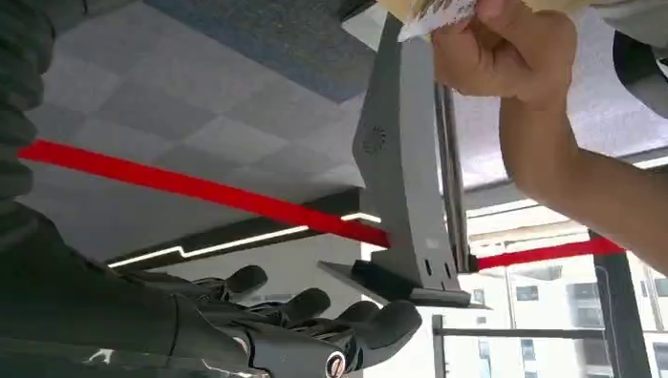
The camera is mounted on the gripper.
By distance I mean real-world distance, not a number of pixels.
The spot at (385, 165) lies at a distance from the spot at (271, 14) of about 2.5 feet.
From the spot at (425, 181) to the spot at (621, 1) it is 2.4 feet.
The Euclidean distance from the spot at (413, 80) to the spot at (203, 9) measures 2.7 feet.
